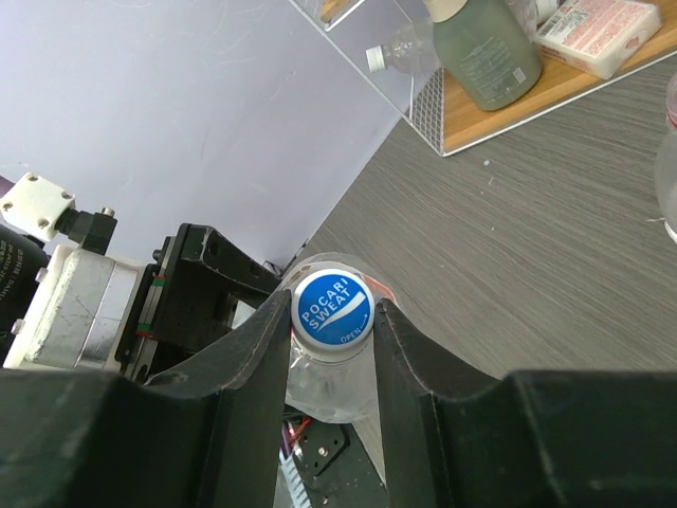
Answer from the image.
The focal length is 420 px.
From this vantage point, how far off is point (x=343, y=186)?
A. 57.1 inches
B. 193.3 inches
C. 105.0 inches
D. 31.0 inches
D

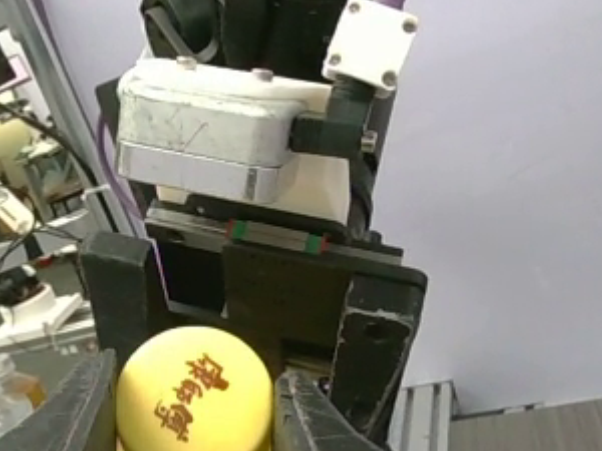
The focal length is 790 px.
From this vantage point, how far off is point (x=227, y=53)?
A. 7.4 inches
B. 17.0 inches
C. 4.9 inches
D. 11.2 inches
D

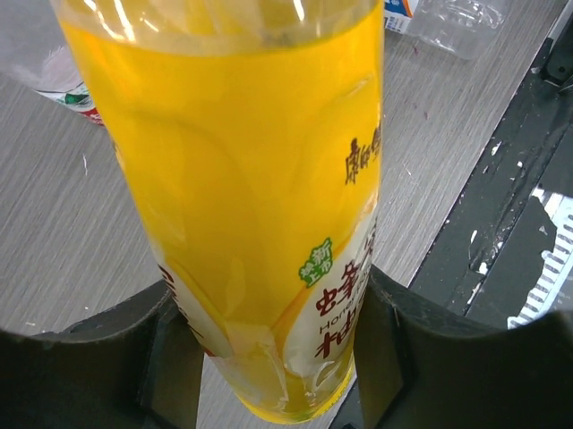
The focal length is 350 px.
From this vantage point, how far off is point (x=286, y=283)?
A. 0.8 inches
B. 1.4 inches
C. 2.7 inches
C

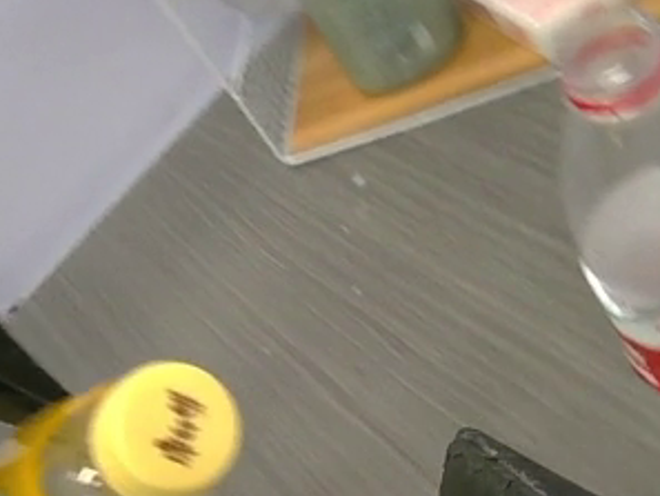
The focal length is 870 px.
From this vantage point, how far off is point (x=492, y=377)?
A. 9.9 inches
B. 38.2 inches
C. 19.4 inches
C

